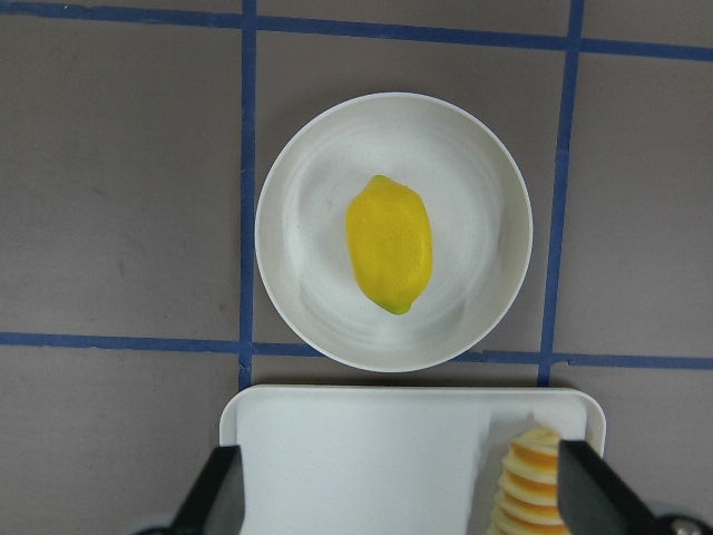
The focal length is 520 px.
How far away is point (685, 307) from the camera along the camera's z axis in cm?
41.2

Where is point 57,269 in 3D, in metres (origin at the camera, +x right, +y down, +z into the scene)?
(-0.226, 0.001, 0.388)

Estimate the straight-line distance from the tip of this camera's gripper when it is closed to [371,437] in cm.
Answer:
26.8

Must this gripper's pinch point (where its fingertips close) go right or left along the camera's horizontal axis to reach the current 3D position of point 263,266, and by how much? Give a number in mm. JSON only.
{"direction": "left", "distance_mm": 79}

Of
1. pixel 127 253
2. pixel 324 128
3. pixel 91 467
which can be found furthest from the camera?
pixel 91 467

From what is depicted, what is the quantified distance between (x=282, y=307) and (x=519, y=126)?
0.721ft

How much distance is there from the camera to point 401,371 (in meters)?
0.412

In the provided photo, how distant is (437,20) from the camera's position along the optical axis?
371 mm

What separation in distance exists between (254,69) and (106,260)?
17.9 cm

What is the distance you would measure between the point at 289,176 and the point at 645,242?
0.914ft

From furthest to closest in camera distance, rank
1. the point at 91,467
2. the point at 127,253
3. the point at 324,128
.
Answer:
the point at 91,467, the point at 127,253, the point at 324,128

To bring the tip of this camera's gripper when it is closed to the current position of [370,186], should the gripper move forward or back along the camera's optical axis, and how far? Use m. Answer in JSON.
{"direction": "forward", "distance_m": 0.210}

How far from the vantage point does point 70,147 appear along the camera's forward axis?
14.75 inches

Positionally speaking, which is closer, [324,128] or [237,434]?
[324,128]

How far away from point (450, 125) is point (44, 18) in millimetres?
295

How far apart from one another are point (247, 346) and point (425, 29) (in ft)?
0.884

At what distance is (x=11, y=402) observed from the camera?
0.403 metres

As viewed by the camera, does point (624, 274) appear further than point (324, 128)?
Yes

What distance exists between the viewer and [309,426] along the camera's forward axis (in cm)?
41.2

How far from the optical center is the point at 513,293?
0.381 meters

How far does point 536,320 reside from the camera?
40.8 cm

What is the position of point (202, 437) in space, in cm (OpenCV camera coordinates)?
(-12.5, 13.6, 41.3)

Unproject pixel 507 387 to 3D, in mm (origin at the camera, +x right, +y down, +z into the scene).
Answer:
(119, 96, 416)

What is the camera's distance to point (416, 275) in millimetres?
345

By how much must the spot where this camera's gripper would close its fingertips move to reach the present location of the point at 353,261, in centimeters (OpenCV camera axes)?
(-1.5, -6.2, 20.4)

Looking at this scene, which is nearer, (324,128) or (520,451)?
(324,128)

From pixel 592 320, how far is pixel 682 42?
21.7cm
